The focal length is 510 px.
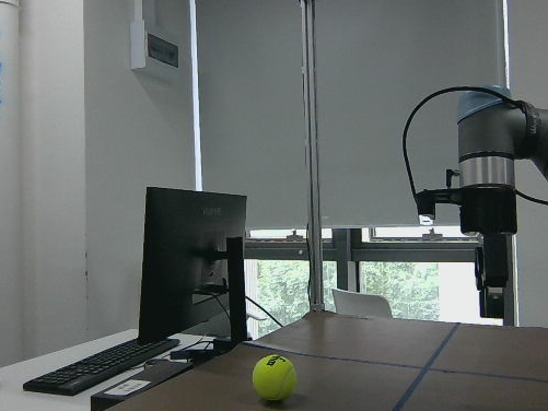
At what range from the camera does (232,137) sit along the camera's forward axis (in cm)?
300.7

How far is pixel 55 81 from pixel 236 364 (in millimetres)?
1944

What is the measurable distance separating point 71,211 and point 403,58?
1782 mm

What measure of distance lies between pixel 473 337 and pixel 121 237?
1.84m

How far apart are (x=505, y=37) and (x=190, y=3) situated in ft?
5.97

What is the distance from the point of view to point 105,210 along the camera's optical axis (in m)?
2.44

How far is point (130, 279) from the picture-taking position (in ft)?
8.40

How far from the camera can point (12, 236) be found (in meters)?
2.41

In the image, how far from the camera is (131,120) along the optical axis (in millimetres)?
2614

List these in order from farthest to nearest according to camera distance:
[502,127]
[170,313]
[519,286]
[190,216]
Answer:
[519,286], [190,216], [170,313], [502,127]

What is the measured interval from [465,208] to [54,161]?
2162mm

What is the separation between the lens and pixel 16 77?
2.43 metres

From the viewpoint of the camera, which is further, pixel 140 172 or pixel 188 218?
pixel 140 172

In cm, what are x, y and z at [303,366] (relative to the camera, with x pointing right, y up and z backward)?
(5.5, -29.9, -94.3)

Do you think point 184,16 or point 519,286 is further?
point 184,16

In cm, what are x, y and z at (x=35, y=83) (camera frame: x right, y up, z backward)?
(-113.2, 58.1, -246.8)

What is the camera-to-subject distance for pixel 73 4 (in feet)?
7.84

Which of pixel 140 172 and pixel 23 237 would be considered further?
pixel 140 172

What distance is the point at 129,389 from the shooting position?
963 millimetres

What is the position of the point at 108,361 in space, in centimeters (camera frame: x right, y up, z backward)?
(-42.2, -40.0, -132.8)

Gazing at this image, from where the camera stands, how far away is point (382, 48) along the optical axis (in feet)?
8.61

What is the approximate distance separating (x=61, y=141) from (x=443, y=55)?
1888mm

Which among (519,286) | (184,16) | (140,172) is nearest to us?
(519,286)
